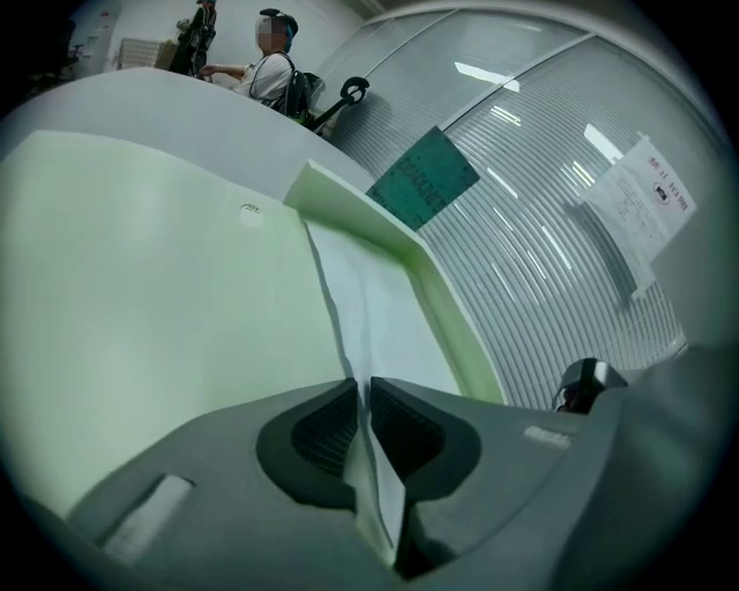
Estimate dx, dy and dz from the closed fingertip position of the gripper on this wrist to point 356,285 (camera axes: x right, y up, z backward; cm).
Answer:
(-1.9, 6.1, -6.1)

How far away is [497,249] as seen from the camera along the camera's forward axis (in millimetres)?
451

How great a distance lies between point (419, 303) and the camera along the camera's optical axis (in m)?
0.244

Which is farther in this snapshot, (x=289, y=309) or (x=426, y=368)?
(x=426, y=368)

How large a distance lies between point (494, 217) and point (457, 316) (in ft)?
1.502

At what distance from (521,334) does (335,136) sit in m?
1.572

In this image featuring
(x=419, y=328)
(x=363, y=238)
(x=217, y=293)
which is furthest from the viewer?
(x=363, y=238)

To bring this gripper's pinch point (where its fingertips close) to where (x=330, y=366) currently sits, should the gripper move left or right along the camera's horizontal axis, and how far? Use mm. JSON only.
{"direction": "left", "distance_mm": 33}

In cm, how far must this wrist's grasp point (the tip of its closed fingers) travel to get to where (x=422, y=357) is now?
8.3

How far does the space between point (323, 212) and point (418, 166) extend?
13.34 inches

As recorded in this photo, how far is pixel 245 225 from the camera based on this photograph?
116mm

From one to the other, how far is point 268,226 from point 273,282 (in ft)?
0.193

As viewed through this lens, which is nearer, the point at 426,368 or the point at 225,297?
the point at 225,297

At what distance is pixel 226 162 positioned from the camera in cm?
13.2

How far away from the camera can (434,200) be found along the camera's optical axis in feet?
1.336

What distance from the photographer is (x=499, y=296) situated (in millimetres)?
446

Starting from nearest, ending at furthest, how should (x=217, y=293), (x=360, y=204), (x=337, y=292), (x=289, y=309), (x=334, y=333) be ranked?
(x=217, y=293) < (x=289, y=309) < (x=334, y=333) < (x=337, y=292) < (x=360, y=204)

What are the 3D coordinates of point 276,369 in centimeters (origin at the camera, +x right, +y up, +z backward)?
(-4.9, -4.1, -8.3)

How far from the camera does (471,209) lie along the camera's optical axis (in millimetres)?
494

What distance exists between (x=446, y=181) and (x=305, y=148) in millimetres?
358

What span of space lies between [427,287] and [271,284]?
0.683 ft

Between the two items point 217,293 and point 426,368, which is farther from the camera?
point 426,368

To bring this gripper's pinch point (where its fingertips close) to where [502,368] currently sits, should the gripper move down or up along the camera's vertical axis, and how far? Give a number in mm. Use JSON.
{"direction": "down", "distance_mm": 173}

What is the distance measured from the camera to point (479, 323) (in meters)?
0.477

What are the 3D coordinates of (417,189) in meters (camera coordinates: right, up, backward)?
(0.128, 0.267, -0.401)

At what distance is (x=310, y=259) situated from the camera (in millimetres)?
149

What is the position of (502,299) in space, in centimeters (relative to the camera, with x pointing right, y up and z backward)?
(39.8, -1.8, -43.9)
